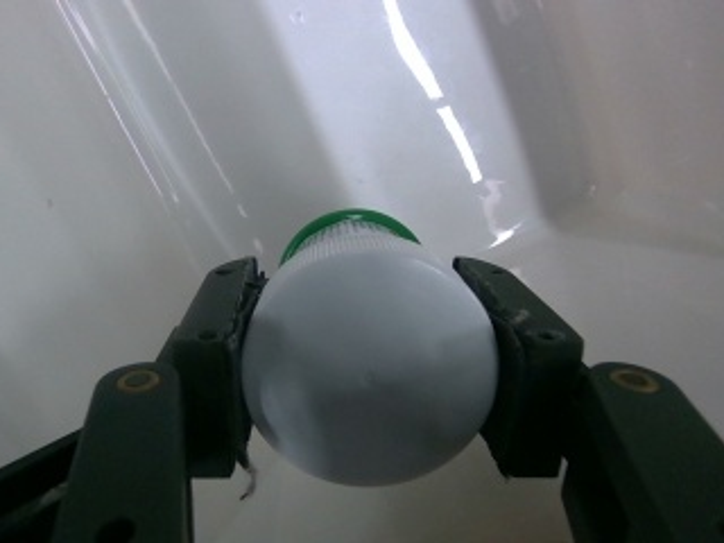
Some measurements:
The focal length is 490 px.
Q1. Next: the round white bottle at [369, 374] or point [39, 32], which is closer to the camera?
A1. The round white bottle at [369, 374].

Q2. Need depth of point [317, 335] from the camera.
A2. ~0.077m.

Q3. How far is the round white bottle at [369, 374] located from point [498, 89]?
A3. ~0.135m.

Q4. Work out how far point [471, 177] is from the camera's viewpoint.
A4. ~0.184m.

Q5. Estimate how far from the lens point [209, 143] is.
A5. ~0.175m.

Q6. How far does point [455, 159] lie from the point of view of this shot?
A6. ~0.182m.

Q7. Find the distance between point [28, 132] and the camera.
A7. ~0.166m.

